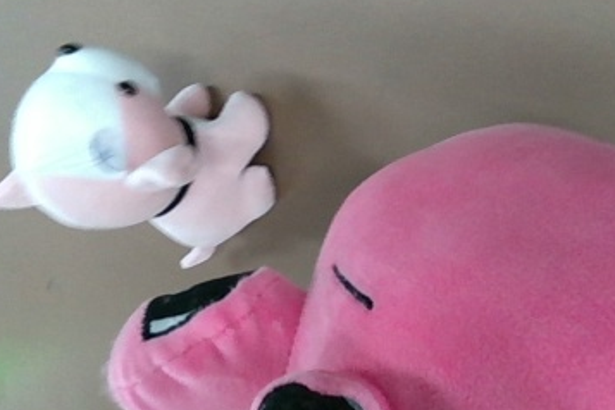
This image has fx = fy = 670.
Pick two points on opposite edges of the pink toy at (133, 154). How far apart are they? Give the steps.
Real span ≈ 18.6 cm
Endpoints: (16, 119), (273, 197)
Apparent span = √((273 − 16)² + (197 − 119)²) = 269 px
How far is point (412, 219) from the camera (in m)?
0.197
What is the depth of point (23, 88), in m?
0.645
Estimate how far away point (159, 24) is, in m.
0.531
